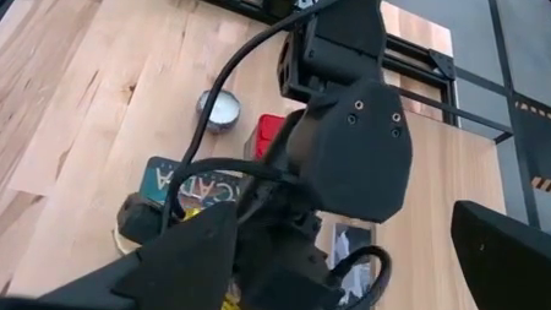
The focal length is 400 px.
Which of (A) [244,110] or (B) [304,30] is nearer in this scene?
(B) [304,30]

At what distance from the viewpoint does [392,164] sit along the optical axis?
224mm

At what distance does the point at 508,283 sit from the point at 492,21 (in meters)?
2.622

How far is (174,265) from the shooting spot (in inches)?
2.79

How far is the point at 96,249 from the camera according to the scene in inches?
18.68

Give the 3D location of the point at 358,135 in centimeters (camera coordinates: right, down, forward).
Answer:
(4.6, -1.1, 22.0)

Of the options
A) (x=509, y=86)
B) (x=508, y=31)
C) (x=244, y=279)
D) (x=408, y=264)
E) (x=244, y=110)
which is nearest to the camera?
(x=244, y=279)

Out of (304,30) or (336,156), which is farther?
(304,30)

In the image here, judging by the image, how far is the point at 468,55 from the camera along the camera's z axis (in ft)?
6.687

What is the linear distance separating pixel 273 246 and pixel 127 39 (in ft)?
1.545

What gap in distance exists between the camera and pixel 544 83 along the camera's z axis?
7.056 feet

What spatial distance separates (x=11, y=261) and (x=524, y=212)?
1.821 meters

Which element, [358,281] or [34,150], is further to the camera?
[358,281]

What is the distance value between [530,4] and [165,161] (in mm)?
2832

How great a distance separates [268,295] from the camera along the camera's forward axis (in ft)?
0.772

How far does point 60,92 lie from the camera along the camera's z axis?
537 mm

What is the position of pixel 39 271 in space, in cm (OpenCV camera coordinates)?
(-25.1, 12.4, 45.0)

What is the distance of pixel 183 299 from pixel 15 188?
487 millimetres

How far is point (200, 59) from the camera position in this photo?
0.627m

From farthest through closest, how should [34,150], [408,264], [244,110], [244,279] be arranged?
[244,110] > [34,150] > [408,264] > [244,279]

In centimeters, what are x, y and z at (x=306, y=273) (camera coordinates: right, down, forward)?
(1.9, 7.1, 24.0)

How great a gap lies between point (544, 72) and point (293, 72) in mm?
2514

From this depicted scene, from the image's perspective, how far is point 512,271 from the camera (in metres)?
0.078
